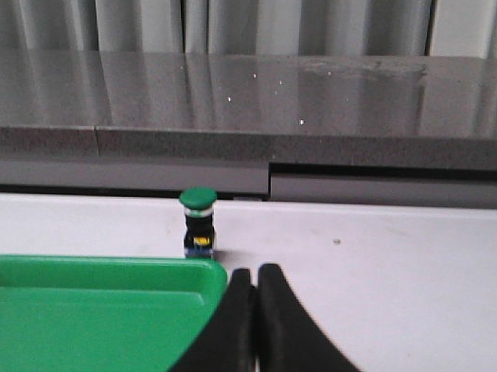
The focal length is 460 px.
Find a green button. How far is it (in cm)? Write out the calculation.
Pixel: (197, 199)
Opposite edges: (180, 198), (216, 198)
Size in the image = 216 - 180 = 36 px
Real size ~ 3.5 cm
Distance from the camera = focal length * real size / size in the image = 460 * 3.5 / 36 = 44.7 cm
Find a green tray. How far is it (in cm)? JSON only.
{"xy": [57, 332], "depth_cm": 39.9}
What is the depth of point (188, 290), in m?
0.447
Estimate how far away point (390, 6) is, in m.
1.114
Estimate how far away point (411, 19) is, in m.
1.095
